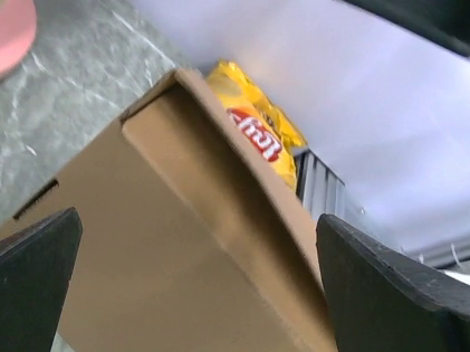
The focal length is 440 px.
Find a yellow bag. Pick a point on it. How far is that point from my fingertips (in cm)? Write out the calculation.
Where the fingertips would meet: at (195, 221), depth ~ 14.9 cm
Yellow bag: at (262, 122), depth ~ 52.4 cm
Ahead = object depth - fingertip depth = 52.4 - 14.9 = 37.5 cm
Right of the fingertips ~ 6.6 cm
Down from the fingertips ~ -7.4 cm
Total distance = sqrt(ahead**2 + right**2 + down**2) = sqrt(37.5**2 + 6.6**2 + (-7.4)**2) = 38.8 cm
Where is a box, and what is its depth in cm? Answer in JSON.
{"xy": [195, 312], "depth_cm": 22.1}
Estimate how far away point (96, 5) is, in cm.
48.3
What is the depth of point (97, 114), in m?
0.42
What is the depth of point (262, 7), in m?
0.54
